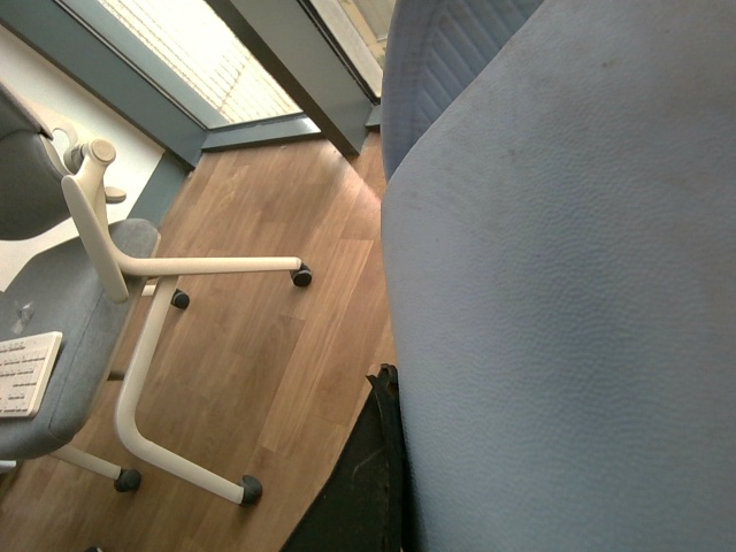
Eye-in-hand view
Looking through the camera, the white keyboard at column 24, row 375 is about 67.9 cm away.
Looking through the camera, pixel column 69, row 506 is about 112.8 cm away.
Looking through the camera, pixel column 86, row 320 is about 67.5 cm away.
